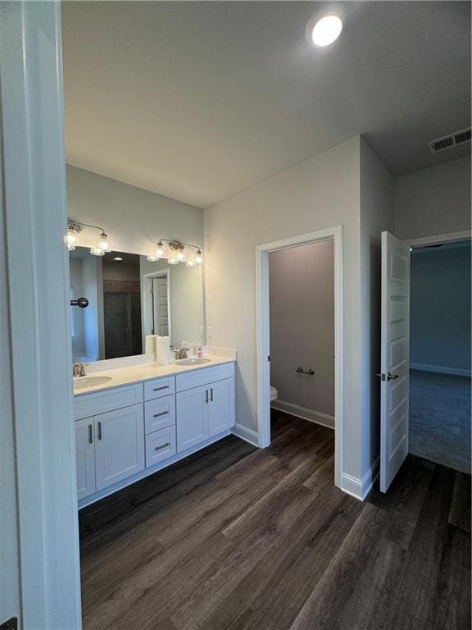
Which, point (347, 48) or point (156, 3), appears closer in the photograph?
point (156, 3)

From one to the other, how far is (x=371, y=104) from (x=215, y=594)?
2.97 metres

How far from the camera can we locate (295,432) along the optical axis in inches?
120

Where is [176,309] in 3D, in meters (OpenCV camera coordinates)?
(-0.71, -0.06, 3.16)

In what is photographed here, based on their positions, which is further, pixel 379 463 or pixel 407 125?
pixel 379 463

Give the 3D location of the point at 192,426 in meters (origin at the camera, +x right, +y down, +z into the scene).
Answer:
(-0.43, 1.08, 2.56)

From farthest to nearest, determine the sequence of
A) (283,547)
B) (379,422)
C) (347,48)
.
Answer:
(379,422)
(283,547)
(347,48)

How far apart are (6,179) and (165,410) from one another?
2247 mm

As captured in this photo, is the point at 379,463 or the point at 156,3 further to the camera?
the point at 379,463

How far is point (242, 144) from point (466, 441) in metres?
3.63

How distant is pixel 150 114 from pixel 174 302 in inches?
72.3

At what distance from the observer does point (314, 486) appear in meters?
2.14

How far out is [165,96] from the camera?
1.59 meters

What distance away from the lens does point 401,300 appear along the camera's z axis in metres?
2.37

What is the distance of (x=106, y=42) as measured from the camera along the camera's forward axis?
1.27m

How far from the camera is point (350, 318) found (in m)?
2.04

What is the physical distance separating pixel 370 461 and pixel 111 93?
10.5ft

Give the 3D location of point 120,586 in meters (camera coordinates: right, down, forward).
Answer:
(-0.62, 1.45, 1.41)

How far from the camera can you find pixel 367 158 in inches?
81.7

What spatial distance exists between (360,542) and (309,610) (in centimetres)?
54

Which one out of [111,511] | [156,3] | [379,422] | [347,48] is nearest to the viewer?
[156,3]

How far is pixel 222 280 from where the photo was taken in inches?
122

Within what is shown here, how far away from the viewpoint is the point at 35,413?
1.38ft
